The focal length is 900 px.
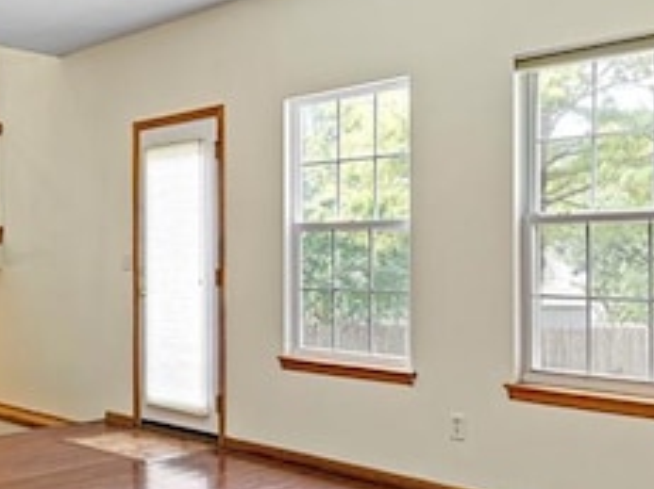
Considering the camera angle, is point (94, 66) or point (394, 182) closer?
point (394, 182)

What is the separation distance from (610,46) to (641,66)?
15cm

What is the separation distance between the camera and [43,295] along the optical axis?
701 centimetres

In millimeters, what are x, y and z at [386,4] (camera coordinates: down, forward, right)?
(-1254, 4699, 299)

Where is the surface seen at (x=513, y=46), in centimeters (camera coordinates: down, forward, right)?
(-91, 416, 84)

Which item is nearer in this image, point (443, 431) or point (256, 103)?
point (443, 431)

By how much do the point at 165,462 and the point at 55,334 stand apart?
7.02 ft

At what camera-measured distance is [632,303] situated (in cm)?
388

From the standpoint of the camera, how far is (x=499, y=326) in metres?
4.21

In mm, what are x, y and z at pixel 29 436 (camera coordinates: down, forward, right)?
(1265, 5828, -1966)

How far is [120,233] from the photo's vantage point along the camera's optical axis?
20.9ft

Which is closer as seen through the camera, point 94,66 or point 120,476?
point 120,476

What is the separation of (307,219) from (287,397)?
1.04m

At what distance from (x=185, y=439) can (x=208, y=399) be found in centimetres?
31

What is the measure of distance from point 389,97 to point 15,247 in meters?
3.93

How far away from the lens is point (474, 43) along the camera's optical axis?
4.32 meters

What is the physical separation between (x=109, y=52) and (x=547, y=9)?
3.58m

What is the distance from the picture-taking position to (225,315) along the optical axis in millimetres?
5613

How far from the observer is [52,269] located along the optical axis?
273 inches

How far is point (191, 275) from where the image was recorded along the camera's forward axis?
19.2 ft

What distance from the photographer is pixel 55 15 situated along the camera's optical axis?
571 cm

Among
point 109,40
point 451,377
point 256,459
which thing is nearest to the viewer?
point 451,377

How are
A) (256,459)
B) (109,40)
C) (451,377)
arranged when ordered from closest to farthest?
(451,377) → (256,459) → (109,40)
